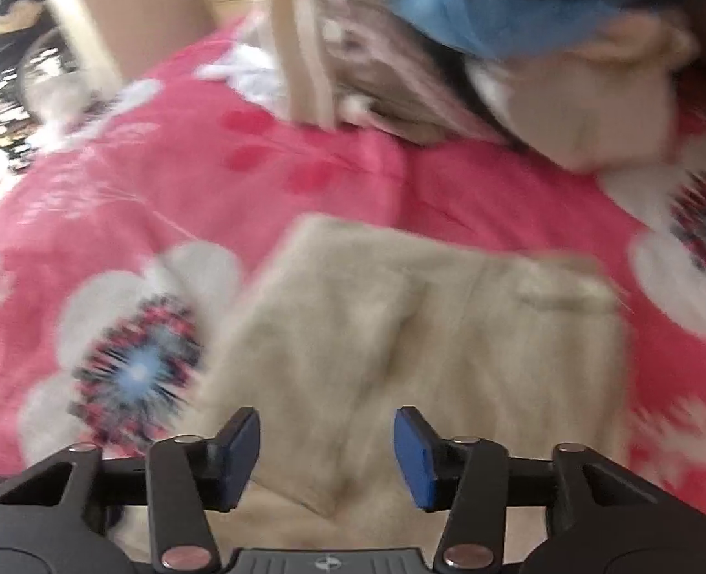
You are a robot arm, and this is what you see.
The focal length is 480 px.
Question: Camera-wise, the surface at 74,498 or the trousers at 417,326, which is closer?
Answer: surface at 74,498

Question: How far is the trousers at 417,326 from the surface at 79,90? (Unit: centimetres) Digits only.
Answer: 177.8

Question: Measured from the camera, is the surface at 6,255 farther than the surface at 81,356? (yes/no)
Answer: yes

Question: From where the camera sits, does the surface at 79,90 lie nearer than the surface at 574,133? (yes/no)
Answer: no

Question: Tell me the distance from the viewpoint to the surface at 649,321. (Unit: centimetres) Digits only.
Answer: 25.1

